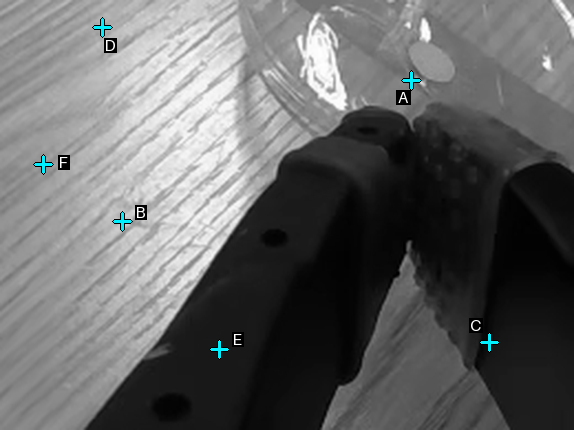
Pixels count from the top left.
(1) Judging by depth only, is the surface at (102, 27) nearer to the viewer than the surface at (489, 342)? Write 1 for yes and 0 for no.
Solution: 0
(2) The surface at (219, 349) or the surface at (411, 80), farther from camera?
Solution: The surface at (411, 80).
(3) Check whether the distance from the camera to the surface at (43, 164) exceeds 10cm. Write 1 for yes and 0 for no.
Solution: 1
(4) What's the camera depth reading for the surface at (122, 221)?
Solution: Its depth is about 17.9cm.
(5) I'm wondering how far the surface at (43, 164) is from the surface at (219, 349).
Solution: Roughly 11.9cm.
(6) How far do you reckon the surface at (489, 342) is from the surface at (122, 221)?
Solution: Around 9.1cm.
